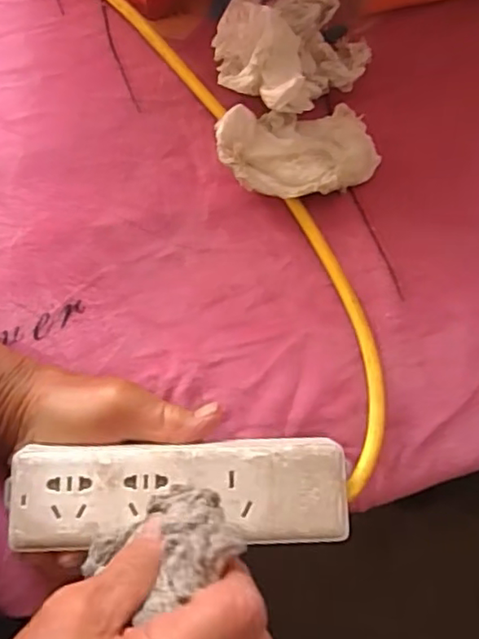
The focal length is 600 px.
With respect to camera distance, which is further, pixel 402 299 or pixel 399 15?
pixel 399 15

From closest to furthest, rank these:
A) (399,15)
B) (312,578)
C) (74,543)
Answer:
(74,543) → (399,15) → (312,578)

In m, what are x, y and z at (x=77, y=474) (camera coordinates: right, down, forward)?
(-0.091, 0.084, 0.345)

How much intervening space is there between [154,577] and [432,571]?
851 mm

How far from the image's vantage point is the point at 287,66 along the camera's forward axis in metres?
0.396

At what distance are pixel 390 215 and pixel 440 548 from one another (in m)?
0.783

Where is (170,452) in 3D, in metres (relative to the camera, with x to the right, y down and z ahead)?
(-0.040, 0.073, 0.353)

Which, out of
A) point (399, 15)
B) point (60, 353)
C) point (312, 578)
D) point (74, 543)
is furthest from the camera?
point (312, 578)

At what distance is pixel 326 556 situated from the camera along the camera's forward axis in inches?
41.85

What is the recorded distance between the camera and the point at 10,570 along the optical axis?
15.22 inches

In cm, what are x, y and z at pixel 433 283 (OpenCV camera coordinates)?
(13.3, -2.8, 42.0)

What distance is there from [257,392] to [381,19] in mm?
310

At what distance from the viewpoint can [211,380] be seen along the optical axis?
403 millimetres

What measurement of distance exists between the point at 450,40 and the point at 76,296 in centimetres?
35.0

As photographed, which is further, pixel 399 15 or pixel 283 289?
pixel 399 15

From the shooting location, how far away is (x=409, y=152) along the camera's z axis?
439mm

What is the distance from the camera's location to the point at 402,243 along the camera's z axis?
42.4 cm

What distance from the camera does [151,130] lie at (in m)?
0.426

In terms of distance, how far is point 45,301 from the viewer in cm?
40.8

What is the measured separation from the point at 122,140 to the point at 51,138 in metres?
0.052

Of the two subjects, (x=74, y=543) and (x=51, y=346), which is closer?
(x=74, y=543)

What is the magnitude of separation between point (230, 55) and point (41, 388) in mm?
254

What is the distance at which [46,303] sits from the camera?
0.408 m
